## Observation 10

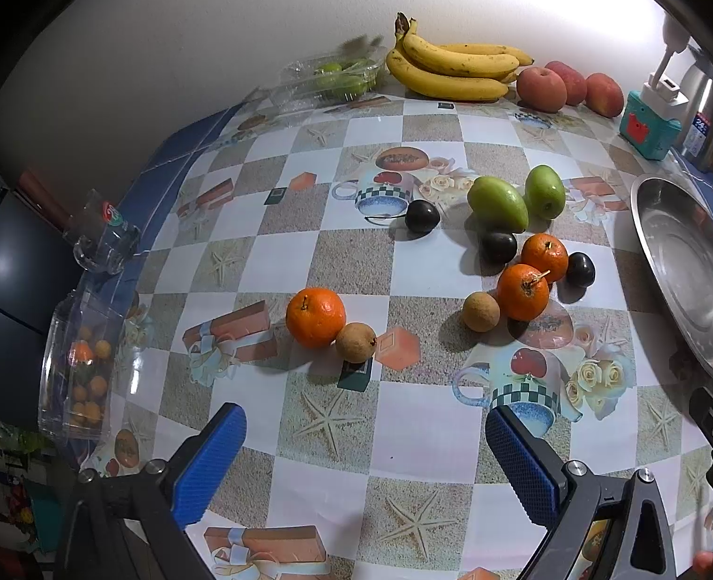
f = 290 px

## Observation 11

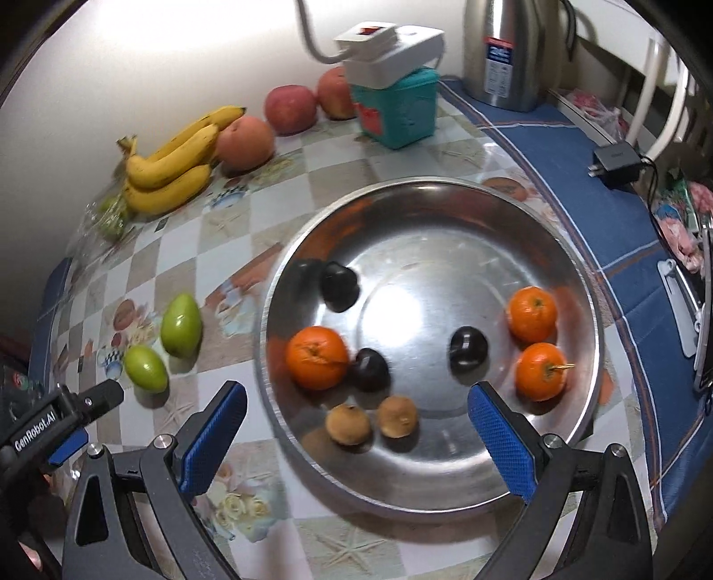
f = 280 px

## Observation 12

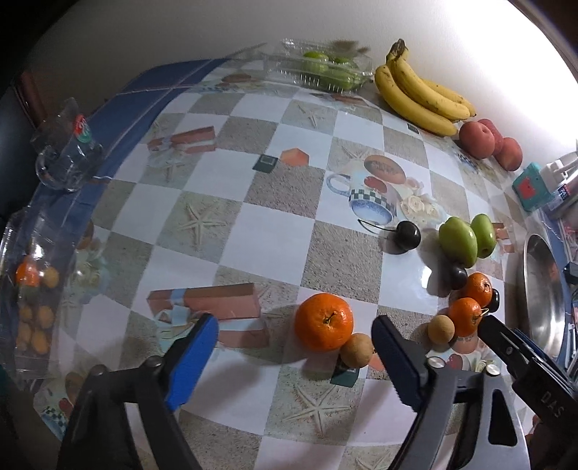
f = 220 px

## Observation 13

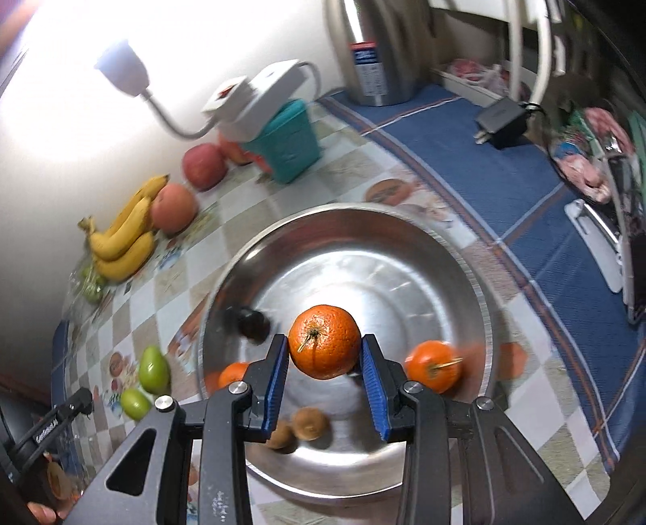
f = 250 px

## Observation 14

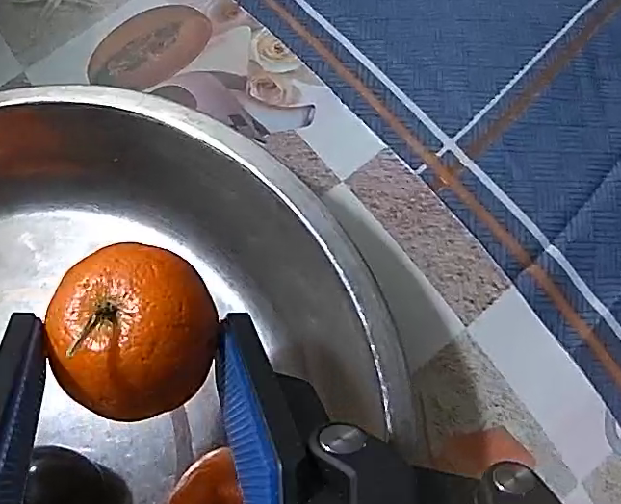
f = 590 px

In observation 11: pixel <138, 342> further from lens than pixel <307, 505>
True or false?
True
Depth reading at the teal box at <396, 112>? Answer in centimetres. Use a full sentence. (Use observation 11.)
The z-distance from the camera to the teal box at <396, 112> is 21.4cm.
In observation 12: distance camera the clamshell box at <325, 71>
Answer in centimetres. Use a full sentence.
Seen from the camera, the clamshell box at <325, 71> lies at a depth of 25.1cm.
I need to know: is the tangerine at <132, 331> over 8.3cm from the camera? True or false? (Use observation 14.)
True
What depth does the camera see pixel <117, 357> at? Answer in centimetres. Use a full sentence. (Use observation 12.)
Along the camera's viewing axis, pixel <117, 357> is 13.0cm out.
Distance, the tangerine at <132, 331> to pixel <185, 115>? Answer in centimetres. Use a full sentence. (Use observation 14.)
Taking depth into account, the tangerine at <132, 331> and pixel <185, 115> are 8.0cm apart.
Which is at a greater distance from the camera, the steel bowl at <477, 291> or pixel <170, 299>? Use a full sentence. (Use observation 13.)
Comparing how far the steel bowl at <477, 291> and pixel <170, 299> are from the camera, the farther is pixel <170, 299>.
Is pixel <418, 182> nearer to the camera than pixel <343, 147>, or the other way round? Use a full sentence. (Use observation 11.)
Of pixel <343, 147> and pixel <418, 182>, the one in front from the camera's view is pixel <418, 182>.
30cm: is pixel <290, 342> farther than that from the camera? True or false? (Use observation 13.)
False
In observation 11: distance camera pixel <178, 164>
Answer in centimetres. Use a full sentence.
Pixel <178, 164> sits 25.6cm from the camera.
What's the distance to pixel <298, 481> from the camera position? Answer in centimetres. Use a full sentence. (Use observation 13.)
Pixel <298, 481> is at a depth of 13.0cm.
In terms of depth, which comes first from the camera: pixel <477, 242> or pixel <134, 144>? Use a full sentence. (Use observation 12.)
Of pixel <477, 242> and pixel <134, 144>, the camera is closer to pixel <477, 242>.
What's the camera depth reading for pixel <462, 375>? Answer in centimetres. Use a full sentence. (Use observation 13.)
Seen from the camera, pixel <462, 375> lies at a depth of 14.1cm.
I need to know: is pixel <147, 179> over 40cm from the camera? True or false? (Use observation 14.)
False
